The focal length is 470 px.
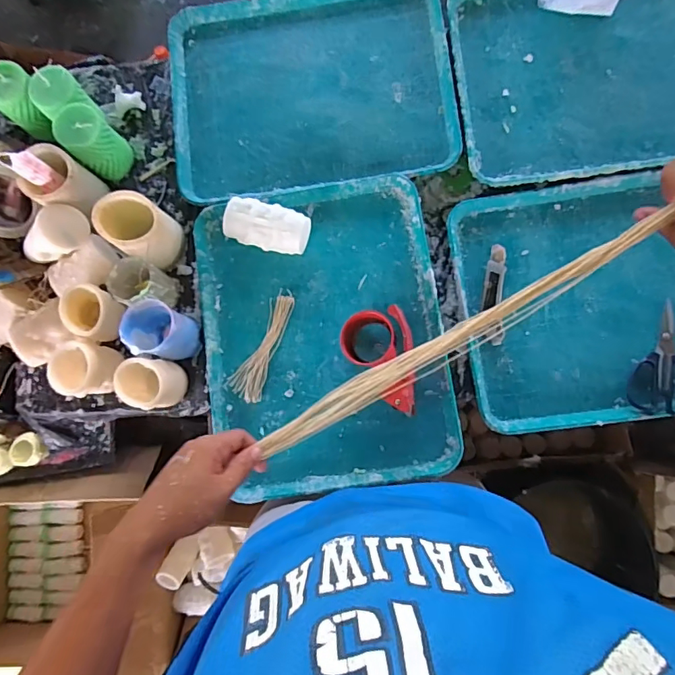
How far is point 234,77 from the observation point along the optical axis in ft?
2.532

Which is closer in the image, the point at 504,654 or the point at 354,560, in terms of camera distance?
the point at 504,654

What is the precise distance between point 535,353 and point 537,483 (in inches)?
23.62

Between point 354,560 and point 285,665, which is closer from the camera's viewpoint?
point 285,665

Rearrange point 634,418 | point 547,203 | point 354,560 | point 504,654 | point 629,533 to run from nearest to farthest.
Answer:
point 504,654 → point 354,560 → point 634,418 → point 547,203 → point 629,533

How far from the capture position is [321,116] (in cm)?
73.8

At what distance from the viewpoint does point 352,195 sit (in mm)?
717

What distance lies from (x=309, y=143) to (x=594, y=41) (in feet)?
1.524

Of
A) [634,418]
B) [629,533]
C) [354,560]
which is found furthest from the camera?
[629,533]

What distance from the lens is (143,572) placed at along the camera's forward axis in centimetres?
41.3

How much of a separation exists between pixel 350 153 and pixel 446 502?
1.727ft

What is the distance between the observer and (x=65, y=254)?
0.704 m

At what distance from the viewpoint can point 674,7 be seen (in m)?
0.699

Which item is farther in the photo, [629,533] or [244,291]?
[629,533]

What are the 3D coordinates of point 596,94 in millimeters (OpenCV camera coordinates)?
(392, -368, 702)

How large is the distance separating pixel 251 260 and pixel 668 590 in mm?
1110

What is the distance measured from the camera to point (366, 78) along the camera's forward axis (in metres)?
0.739

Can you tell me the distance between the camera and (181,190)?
29.49 inches

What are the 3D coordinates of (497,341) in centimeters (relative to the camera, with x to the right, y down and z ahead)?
(22.7, 0.5, 66.9)

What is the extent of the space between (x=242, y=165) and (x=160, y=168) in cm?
13.6

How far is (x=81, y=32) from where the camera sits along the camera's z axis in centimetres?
171.1

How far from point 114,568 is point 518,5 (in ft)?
3.004

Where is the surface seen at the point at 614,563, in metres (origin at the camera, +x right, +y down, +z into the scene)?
(0.591, 0.481, 1.006)
